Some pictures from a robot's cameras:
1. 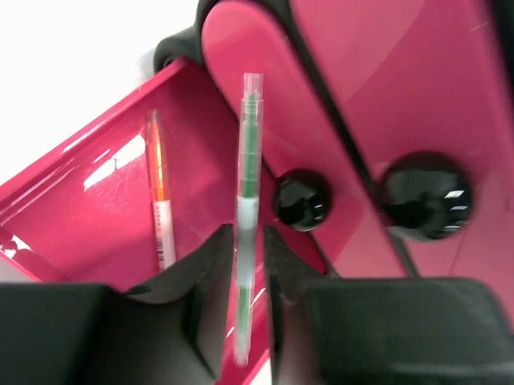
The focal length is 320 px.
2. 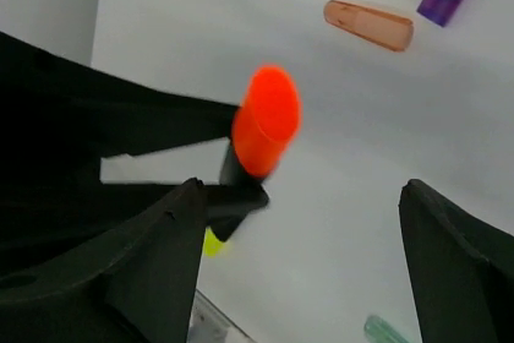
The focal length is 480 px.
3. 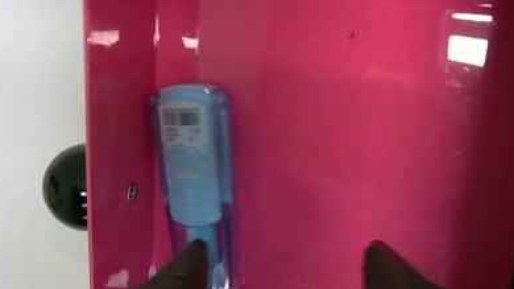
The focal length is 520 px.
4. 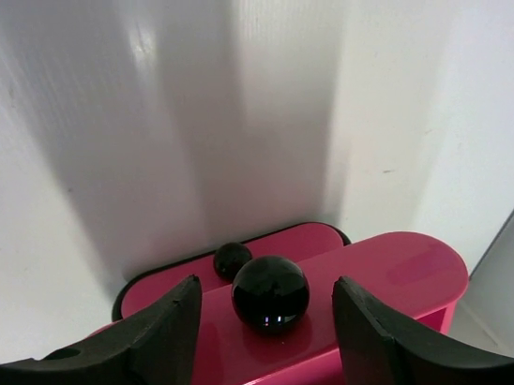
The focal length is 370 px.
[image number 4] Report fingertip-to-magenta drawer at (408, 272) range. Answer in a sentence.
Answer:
The gap between the jaw tips and the magenta drawer at (408, 272) is about 6.5 cm.
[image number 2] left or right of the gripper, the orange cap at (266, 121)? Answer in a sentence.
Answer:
To line up with the orange cap at (266, 121), the gripper must shift left.
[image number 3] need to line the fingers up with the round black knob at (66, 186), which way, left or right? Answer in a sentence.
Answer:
The round black knob at (66, 186) lies to the gripper's left.
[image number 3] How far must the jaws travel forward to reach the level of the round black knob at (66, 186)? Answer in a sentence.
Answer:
Depth-wise, along the approach, the round black knob at (66, 186) lies in front of the fingers by 3.4 cm.
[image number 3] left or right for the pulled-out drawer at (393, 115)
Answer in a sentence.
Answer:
With the gripper as reference, the pulled-out drawer at (393, 115) sits to the right.
